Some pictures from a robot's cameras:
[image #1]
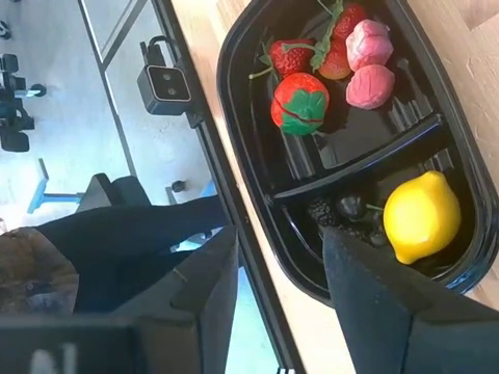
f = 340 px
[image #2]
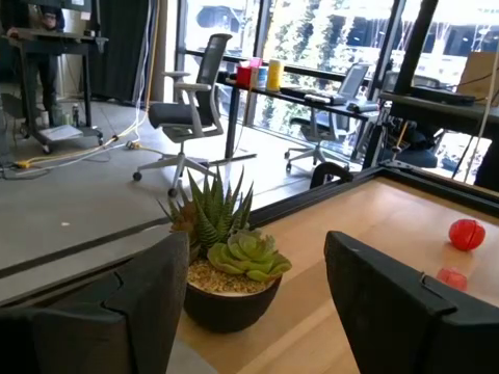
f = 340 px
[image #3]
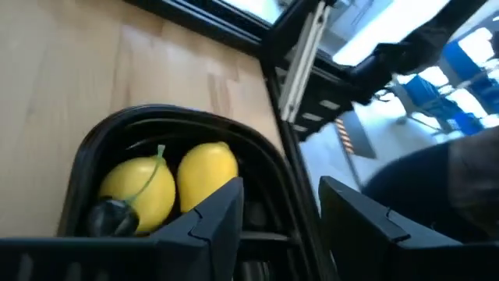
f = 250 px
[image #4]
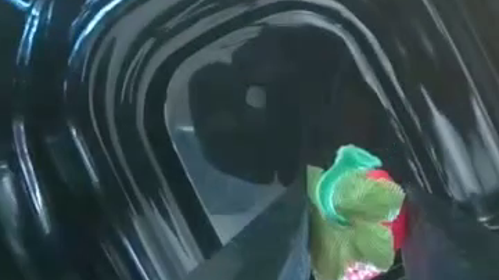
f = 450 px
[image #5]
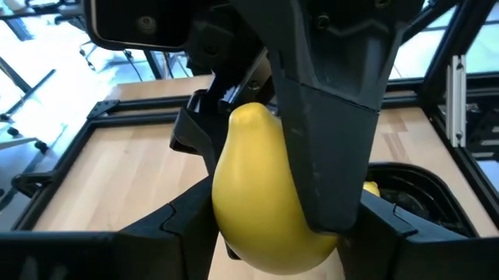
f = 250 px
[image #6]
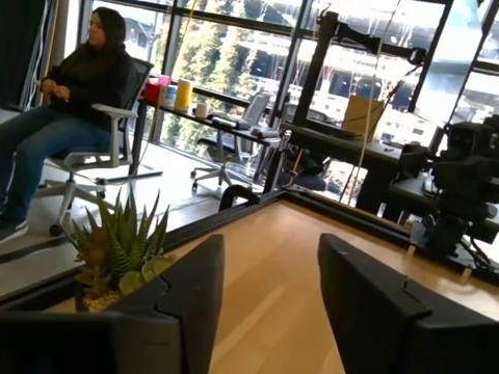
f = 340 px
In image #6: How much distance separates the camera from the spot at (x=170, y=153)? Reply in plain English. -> I'd estimate 153.2 inches.
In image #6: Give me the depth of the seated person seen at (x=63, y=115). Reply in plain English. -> Its depth is about 75.9 inches.
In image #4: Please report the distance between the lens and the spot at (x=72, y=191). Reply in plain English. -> The depth is 6.0 inches.
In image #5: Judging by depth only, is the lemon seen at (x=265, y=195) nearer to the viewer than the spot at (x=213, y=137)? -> Yes.
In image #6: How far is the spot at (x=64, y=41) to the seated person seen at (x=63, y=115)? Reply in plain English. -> ~98.3 inches
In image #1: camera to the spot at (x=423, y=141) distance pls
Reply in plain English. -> 7.8 inches.
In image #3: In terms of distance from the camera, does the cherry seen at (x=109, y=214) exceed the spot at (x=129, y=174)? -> No.
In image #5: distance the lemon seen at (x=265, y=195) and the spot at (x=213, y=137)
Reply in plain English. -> The distance is about 2.6 inches.
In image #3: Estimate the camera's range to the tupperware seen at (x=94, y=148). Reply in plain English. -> About 5.2 inches.
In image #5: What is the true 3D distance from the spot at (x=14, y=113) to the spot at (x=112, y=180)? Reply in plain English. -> Roughly 103.0 inches in a straight line.
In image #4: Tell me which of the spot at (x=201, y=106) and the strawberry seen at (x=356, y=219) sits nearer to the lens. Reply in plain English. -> The strawberry seen at (x=356, y=219) is closest.
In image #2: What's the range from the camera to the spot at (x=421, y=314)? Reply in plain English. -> About 2.5 inches from the camera.
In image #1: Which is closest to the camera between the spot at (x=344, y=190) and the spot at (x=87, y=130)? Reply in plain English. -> Going with the spot at (x=344, y=190).
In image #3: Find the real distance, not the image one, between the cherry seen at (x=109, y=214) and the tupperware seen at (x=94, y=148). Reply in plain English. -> About 1.5 inches.
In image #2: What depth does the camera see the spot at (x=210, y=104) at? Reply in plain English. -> Roughly 86.9 inches from the viewpoint.
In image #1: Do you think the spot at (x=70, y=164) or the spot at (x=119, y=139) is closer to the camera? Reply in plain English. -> That's the spot at (x=119, y=139).
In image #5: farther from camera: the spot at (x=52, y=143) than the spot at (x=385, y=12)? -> Yes.
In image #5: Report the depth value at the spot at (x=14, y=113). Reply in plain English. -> Around 89.2 inches.
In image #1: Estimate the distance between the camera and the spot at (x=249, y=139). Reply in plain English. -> It's about 11.3 inches away.
